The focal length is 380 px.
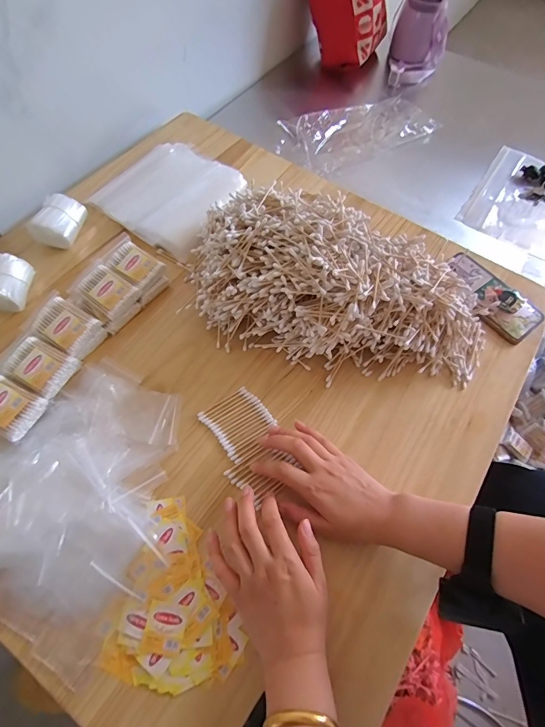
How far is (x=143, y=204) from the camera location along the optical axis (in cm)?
63.4

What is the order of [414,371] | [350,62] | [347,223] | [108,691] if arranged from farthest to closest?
1. [350,62]
2. [414,371]
3. [347,223]
4. [108,691]

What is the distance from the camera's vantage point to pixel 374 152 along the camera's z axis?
835 mm

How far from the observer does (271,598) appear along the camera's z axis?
1.161 ft

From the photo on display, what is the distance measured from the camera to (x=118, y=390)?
47.1cm

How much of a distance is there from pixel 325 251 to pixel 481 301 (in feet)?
0.903

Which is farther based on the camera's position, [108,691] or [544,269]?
[544,269]

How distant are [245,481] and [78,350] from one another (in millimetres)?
269

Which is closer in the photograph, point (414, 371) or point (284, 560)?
point (284, 560)

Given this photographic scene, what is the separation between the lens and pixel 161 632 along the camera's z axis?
14.47 inches

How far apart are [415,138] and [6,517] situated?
3.263 ft

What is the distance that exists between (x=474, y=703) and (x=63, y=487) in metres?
0.891

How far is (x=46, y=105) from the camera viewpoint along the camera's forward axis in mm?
576

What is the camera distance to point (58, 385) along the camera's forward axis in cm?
45.8

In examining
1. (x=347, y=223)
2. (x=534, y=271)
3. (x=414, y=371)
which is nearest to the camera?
(x=347, y=223)

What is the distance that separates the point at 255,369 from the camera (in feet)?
1.658

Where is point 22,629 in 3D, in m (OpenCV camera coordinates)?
(-0.247, 0.264, 0.373)

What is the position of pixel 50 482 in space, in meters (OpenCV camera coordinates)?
(-0.236, 0.127, 0.402)

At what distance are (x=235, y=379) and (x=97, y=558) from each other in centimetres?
24.6

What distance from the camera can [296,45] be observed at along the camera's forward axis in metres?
1.018

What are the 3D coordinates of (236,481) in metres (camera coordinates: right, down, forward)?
(-0.042, 0.137, 0.438)

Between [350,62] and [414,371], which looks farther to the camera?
[350,62]

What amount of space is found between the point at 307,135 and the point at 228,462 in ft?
2.443
